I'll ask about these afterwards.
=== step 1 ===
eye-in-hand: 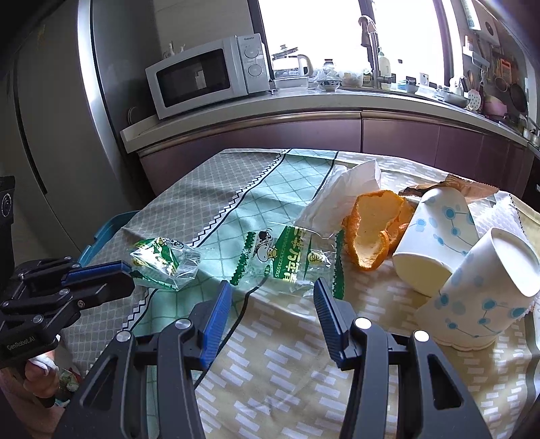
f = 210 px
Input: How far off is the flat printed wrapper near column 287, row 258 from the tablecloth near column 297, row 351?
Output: That's roughly 6.7 cm.
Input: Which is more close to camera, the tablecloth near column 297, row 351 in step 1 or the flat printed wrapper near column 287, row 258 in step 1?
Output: That would be the tablecloth.
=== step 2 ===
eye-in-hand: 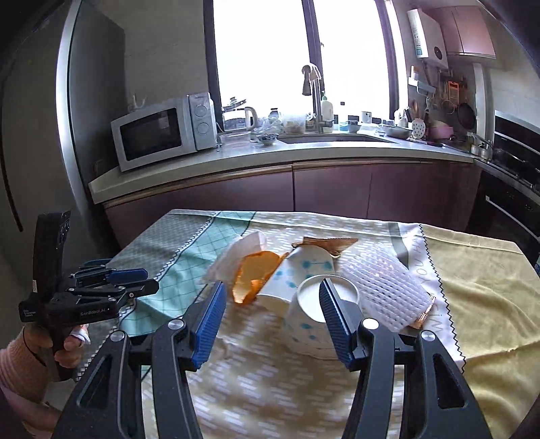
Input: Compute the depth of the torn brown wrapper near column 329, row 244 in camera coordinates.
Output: About 23.9 cm from the camera.
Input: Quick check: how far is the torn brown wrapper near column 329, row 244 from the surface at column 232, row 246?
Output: Approximately 12.8 cm.
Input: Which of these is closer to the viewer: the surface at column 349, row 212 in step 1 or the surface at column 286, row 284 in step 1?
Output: The surface at column 286, row 284 in step 1, by the look of it.
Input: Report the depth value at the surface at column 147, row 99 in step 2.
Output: Estimated at 82.0 cm.
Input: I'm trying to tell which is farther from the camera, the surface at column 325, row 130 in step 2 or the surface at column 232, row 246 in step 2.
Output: The surface at column 325, row 130 in step 2 is the farther one.
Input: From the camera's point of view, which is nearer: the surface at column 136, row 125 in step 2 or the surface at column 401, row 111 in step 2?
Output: The surface at column 136, row 125 in step 2 is the nearer one.
